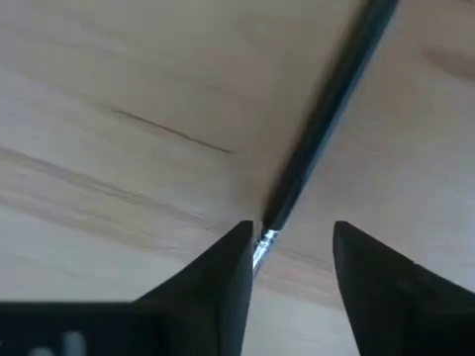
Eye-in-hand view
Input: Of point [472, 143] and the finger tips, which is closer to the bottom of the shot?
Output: The finger tips.
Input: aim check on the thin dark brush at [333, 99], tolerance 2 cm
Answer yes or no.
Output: No.
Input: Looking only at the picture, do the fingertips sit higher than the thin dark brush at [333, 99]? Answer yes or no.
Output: No.
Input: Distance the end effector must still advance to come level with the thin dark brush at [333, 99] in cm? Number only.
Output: 0.6
